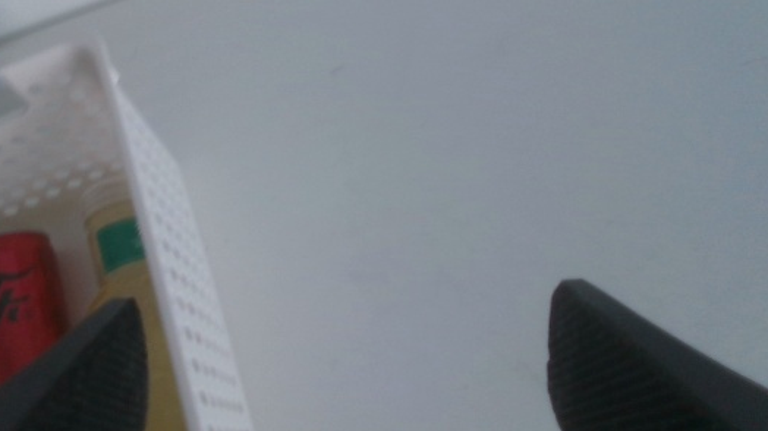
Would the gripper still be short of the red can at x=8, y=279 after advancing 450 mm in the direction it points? No.
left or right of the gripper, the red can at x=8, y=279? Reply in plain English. The answer is left.
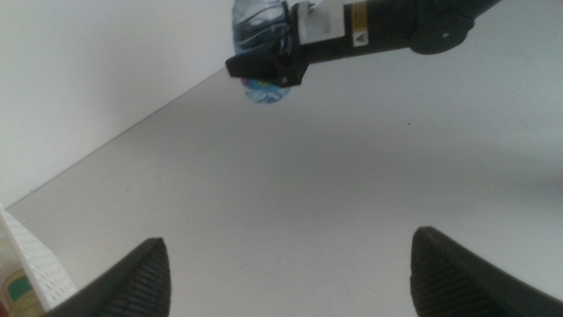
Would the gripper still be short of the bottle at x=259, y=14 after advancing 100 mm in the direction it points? Yes.
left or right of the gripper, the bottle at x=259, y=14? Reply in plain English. The answer is left.
